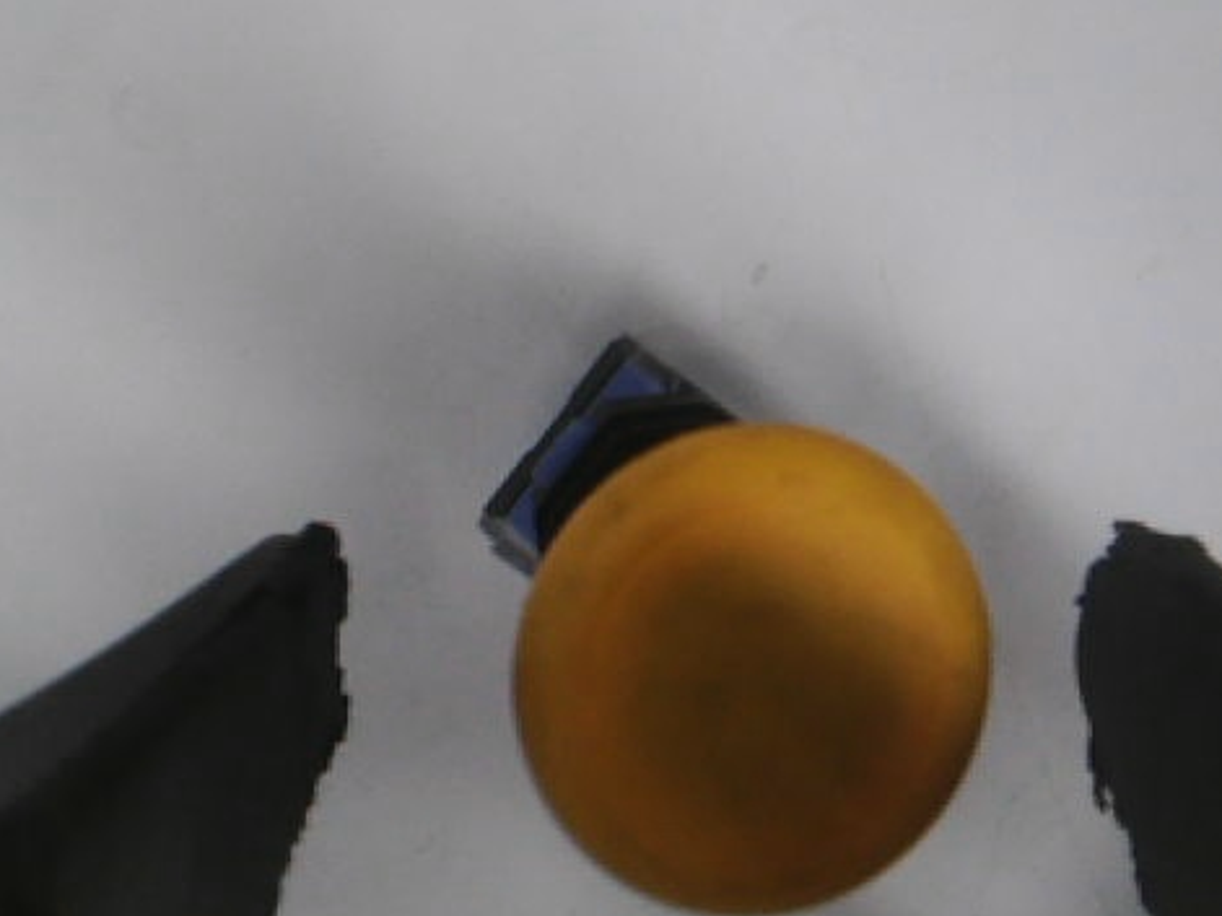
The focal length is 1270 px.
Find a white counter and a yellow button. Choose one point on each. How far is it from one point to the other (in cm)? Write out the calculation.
White counter: pixel (930, 73), depth: about 17.9 cm
Yellow button: pixel (753, 662), depth: about 10.0 cm
Difference across the image: about 6.7 cm
Depth difference = 17.9 - 10.0 = 7.9 cm
Straight-line distance = sqrt(difference across the image^2 + depth difference^2) = sqrt(6.7^2 + 7.9^2) = 10.4 cm
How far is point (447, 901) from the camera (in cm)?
17.5
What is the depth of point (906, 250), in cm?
18.0
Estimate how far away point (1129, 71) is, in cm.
18.3
